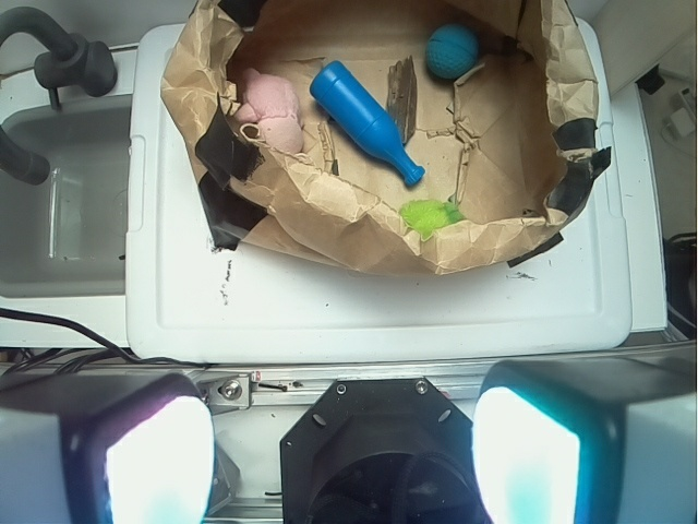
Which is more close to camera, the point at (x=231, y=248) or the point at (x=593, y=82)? The point at (x=593, y=82)
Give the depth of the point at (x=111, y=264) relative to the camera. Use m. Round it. Approx. 0.31 m
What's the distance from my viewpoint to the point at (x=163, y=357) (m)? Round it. Approx. 0.28 m
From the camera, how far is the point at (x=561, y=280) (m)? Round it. Approx. 0.28 m
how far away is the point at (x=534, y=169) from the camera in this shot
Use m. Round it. Approx. 0.28 m
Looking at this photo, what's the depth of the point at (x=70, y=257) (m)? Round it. Approx. 0.31 m
